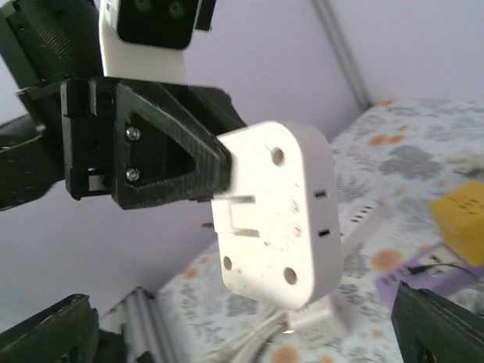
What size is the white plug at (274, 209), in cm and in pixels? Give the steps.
Physical span ≈ 6.5 cm
Endpoints: (266, 121), (284, 308)
Span in pixels = √((284 - 266)² + (308 - 121)²) = 188 px
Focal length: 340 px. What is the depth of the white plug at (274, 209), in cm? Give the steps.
Depth = focal length × physical span / span in pixels = 340 × 6.5 / 188 = 11.8 cm
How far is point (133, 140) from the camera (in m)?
0.165
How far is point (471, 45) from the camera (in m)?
0.576
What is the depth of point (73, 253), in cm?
68.6
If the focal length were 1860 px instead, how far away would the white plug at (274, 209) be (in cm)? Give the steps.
Depth = focal length × physical span / span in pixels = 1860 × 6.5 / 188 = 64.3 cm
